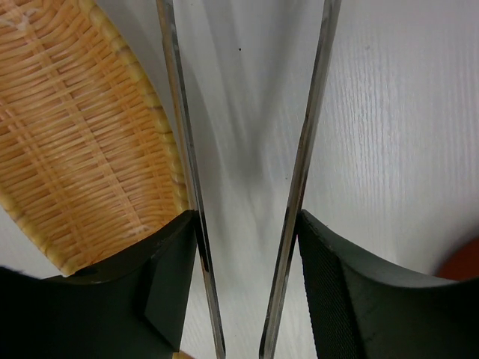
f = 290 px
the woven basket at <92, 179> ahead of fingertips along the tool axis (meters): 0.031
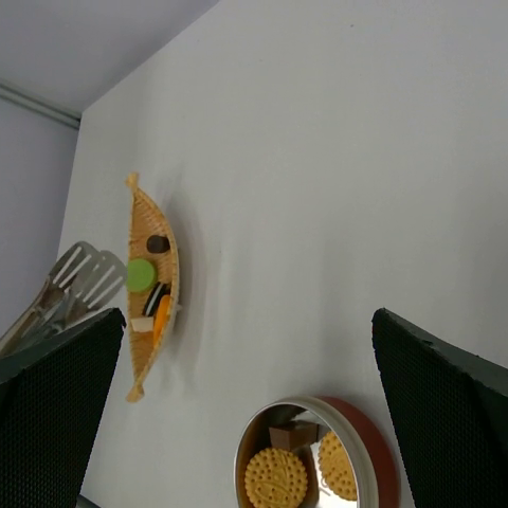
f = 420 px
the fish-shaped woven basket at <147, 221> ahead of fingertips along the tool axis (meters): 0.309
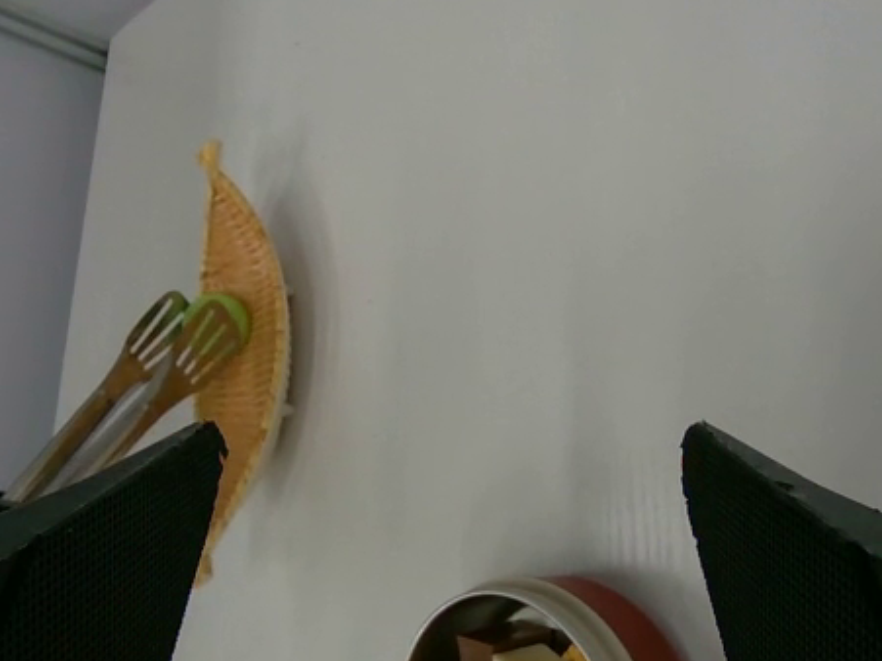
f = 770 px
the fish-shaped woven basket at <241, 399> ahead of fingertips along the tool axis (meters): 0.215
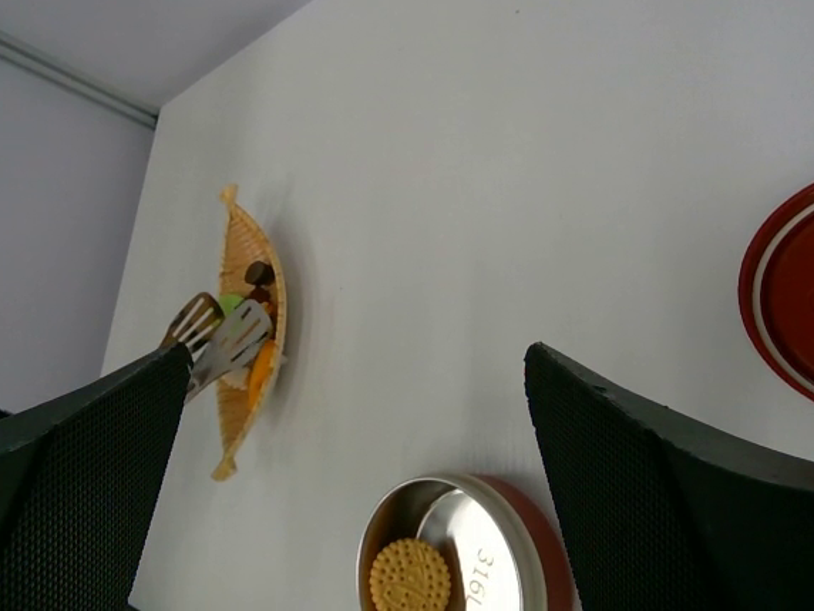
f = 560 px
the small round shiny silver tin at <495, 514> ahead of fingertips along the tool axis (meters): 0.008
